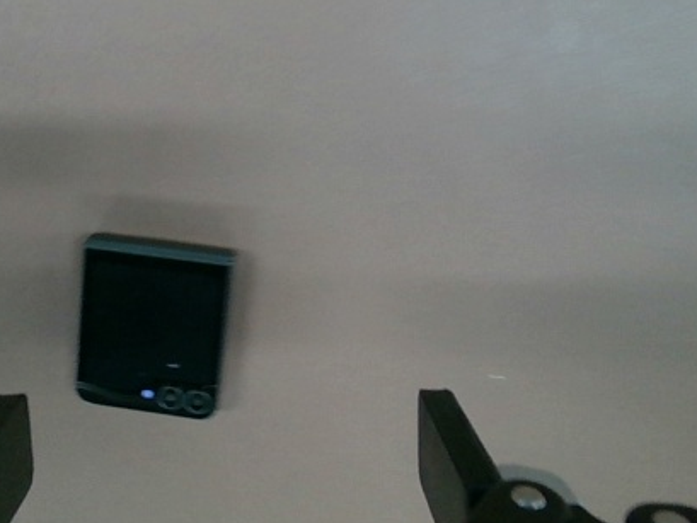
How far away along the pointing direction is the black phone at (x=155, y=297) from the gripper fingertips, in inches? 5.8 inches.
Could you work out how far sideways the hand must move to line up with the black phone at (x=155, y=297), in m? Left: 0.041 metres.
